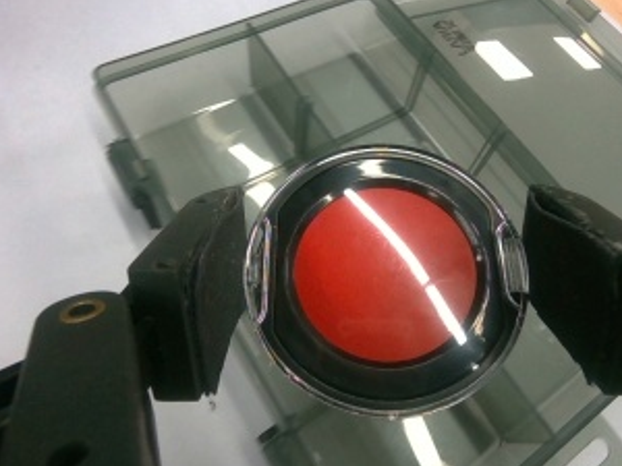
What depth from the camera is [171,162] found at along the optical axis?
0.208 m

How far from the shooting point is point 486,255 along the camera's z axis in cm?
8.7

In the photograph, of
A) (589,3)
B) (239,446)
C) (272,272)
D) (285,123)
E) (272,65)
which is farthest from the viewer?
(589,3)

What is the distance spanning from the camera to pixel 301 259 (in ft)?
0.296

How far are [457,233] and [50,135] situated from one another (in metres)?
0.196

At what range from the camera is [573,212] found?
82 mm

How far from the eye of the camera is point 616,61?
25.1cm

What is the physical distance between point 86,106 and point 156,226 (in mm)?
79

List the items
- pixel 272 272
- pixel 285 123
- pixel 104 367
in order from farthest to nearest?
pixel 285 123 → pixel 272 272 → pixel 104 367

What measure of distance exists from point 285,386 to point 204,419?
0.030m

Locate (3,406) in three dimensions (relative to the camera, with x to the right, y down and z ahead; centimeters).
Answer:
(-4.2, 2.4, 6.6)

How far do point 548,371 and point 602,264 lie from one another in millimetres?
123

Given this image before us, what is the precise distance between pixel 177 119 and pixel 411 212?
0.161 metres

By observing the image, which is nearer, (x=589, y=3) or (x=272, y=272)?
(x=272, y=272)

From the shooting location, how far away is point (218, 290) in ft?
0.275

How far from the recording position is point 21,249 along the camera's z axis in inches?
7.42

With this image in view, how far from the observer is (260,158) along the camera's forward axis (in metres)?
0.211

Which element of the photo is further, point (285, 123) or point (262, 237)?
point (285, 123)

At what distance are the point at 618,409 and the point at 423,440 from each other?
0.083 meters

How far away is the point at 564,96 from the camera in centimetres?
23.8

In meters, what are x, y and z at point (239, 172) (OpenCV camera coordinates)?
(-0.032, -0.027, 0.207)

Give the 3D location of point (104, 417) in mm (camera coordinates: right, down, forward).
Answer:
(-22, 20, 52)
